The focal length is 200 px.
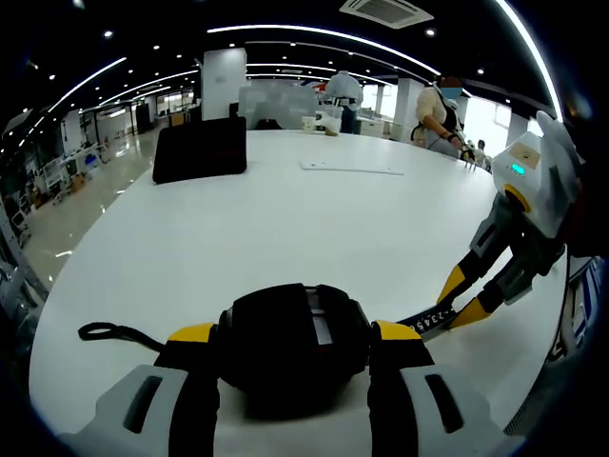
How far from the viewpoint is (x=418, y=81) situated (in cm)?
383.4

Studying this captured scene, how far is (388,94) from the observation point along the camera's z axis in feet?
15.631

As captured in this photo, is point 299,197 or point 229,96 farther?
point 229,96

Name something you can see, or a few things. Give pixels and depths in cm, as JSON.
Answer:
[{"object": "black tape measure case", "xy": [296, 338], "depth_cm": 7.2}]

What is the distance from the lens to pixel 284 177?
1.353ft

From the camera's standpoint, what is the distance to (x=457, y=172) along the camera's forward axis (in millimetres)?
715

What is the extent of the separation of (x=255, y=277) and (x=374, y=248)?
0.157 meters

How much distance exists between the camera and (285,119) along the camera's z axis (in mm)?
997

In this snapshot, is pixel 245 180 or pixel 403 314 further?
pixel 245 180

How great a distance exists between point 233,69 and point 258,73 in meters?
2.105

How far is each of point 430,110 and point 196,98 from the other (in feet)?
14.857

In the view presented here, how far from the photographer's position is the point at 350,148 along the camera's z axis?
27.61 inches

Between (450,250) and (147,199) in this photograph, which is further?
(147,199)

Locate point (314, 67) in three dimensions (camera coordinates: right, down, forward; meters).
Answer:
(0.444, -4.884, 4.546)

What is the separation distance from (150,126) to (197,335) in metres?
6.240

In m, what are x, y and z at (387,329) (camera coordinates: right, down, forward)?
(0.044, 0.050, 0.086)

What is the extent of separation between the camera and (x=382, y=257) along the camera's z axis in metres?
0.242

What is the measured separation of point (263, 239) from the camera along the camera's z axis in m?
0.248
